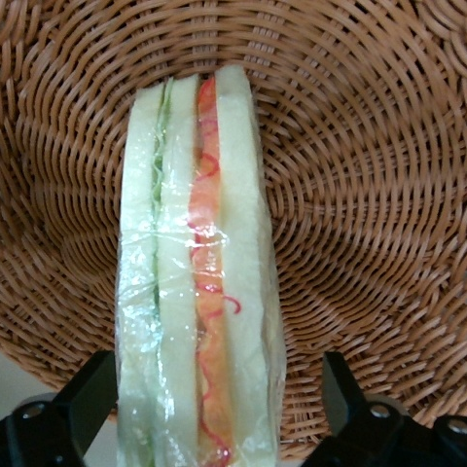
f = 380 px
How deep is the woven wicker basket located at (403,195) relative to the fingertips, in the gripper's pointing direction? 2.1cm
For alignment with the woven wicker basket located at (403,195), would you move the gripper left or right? right
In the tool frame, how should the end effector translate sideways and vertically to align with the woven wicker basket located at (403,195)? right 8.3cm, then up 7.0cm
